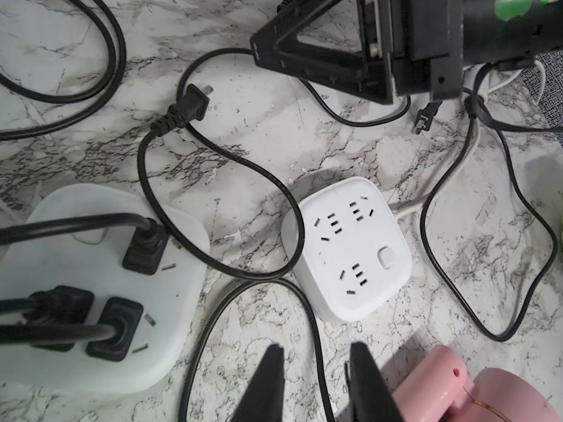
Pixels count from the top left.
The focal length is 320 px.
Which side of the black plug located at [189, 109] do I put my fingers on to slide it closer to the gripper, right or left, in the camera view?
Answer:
Left.
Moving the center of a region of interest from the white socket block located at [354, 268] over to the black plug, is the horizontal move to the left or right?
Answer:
Left.
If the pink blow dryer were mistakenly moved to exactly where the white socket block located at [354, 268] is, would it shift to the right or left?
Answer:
Left.
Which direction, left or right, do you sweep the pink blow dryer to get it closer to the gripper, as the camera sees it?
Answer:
Left.
